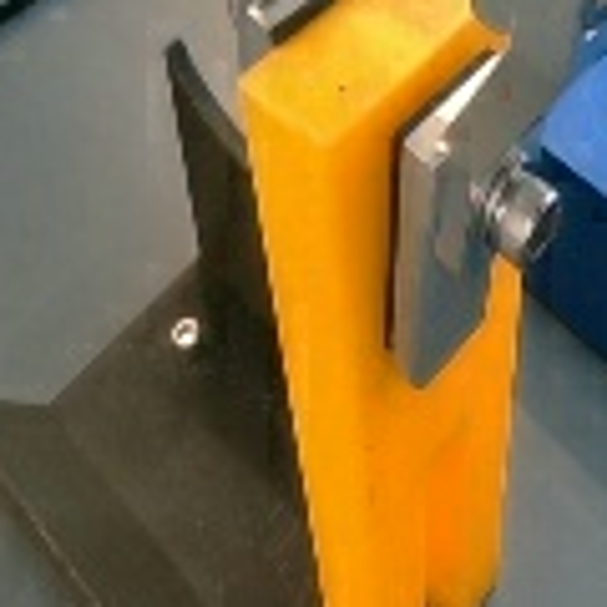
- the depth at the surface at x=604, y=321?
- 26.8 cm.
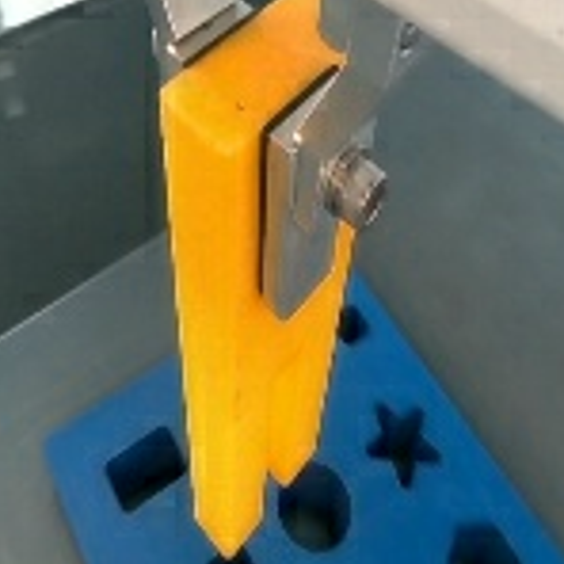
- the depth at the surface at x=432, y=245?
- 44.0 cm.
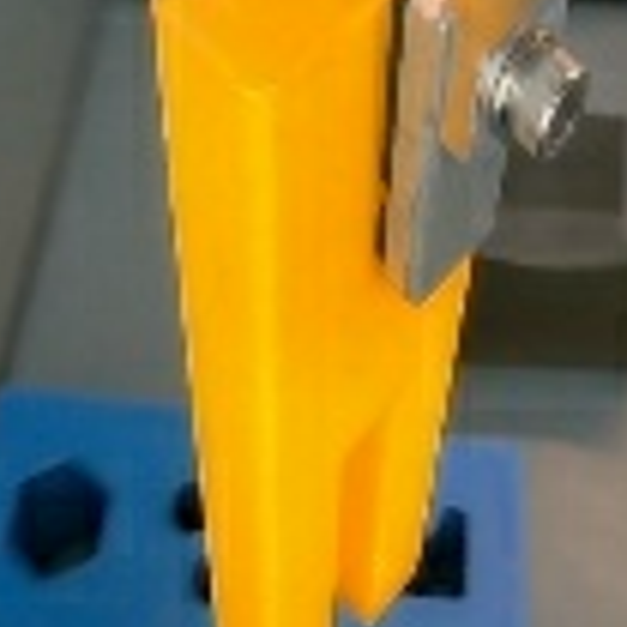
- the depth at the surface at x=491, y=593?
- 36.3 cm.
